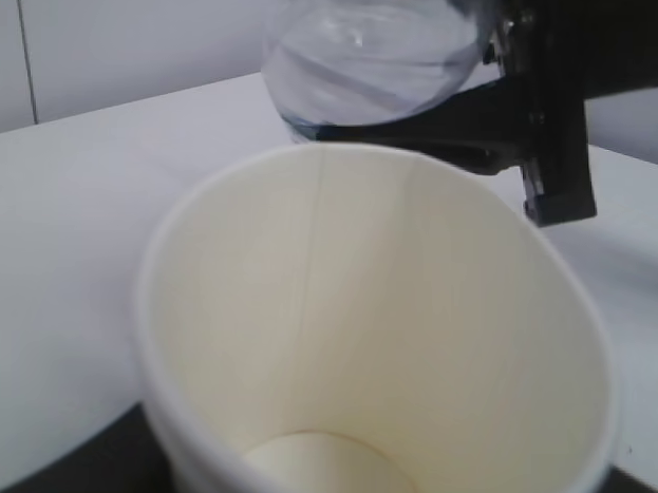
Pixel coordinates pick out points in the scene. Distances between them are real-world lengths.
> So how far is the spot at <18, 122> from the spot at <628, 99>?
~586 millimeters
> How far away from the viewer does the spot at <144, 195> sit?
~327 millimeters
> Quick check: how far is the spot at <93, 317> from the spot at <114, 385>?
~42 millimeters
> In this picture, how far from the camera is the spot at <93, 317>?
~231 millimeters
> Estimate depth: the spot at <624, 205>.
~435 millimeters
